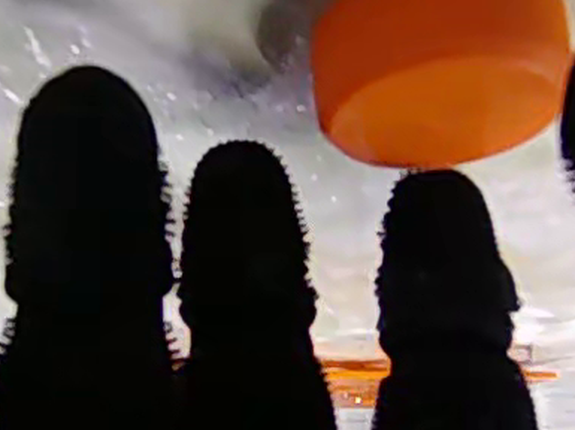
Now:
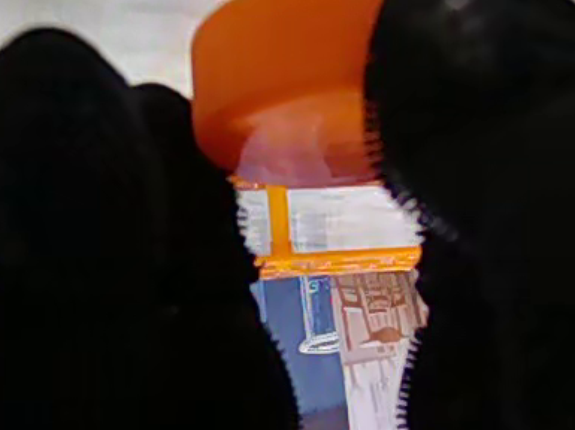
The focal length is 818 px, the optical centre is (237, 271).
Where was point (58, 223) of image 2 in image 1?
moved
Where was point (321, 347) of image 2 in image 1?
out of view
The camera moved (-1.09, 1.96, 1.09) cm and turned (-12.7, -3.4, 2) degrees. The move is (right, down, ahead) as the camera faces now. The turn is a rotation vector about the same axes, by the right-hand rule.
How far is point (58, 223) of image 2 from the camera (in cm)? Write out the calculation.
In image 1: it moved, so can't triangulate
Depth by eye ≈ 8.5 cm
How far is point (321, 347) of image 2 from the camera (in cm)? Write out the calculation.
In image 1: out of view, so can't triangulate
Depth by eye ≈ 135.7 cm
